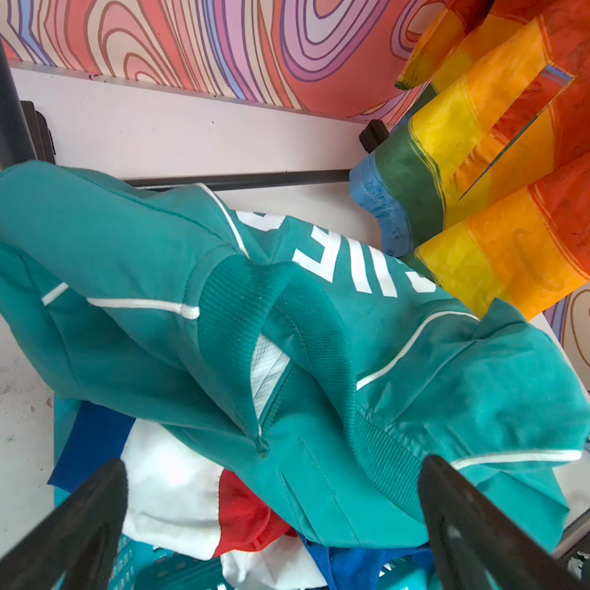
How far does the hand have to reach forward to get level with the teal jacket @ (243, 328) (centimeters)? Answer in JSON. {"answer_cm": 4.4}
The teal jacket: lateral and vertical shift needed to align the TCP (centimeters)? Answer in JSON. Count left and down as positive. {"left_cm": 1.1, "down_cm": -1.9}
